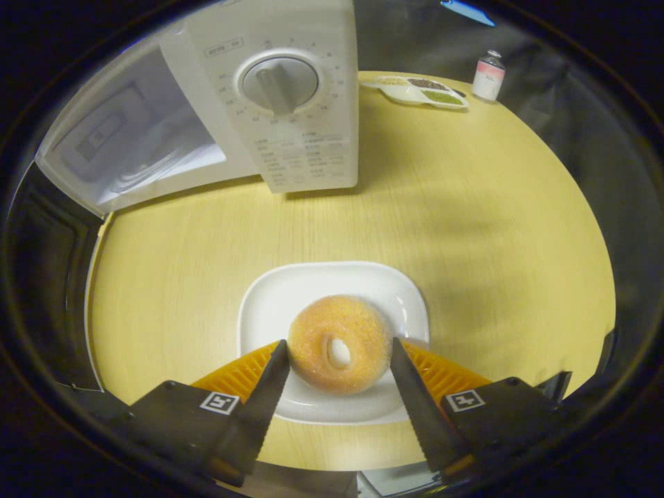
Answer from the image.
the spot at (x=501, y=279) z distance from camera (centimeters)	16.0
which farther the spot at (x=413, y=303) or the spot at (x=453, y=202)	spot at (x=453, y=202)
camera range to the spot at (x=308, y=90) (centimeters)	10.3
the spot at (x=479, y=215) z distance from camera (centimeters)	18.6
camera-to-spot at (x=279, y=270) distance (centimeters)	18.5
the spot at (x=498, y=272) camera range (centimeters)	16.2
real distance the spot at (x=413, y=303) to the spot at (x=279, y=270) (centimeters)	11.6
